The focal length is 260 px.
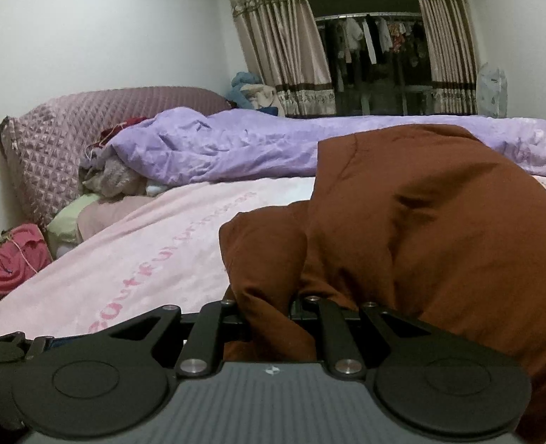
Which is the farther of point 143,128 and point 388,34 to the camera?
point 388,34

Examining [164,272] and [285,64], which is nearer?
[164,272]

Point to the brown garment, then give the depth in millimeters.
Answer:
[412,231], 121 millimeters

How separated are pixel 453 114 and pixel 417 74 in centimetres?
112.0

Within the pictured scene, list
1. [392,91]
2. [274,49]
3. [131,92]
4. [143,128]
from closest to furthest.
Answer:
[143,128] → [131,92] → [274,49] → [392,91]

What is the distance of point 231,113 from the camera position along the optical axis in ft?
5.365

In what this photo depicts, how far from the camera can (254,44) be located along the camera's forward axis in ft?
7.864

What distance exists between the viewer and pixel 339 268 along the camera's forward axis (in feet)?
0.403

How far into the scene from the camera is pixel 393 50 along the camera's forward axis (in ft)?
7.888

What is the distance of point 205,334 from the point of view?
71mm

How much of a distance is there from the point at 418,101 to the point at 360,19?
1300 mm

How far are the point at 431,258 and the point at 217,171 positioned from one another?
635 mm

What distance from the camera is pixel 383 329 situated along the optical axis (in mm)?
70

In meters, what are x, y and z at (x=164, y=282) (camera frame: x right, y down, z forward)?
(-0.128, 0.071, 0.285)

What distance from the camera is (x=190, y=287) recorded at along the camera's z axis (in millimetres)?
273

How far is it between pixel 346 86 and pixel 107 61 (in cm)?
287.5

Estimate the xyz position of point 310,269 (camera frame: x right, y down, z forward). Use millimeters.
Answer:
(18, 23, 127)

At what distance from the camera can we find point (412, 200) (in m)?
0.125
